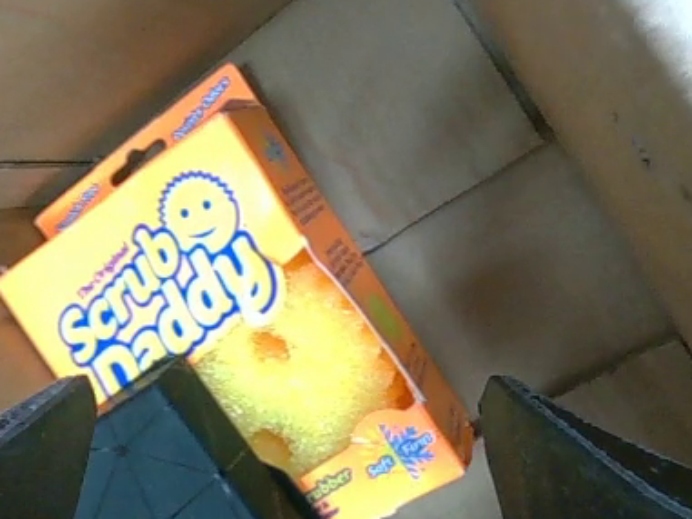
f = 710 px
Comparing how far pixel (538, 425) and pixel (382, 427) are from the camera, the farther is pixel (382, 427).
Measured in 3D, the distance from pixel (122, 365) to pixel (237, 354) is 4.4 centimeters.
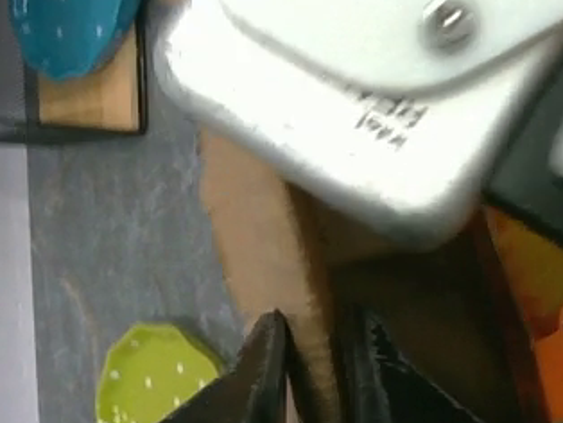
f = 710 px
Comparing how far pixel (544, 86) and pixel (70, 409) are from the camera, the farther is pixel (70, 409).
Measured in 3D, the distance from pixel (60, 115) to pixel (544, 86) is 66.2 centimeters.
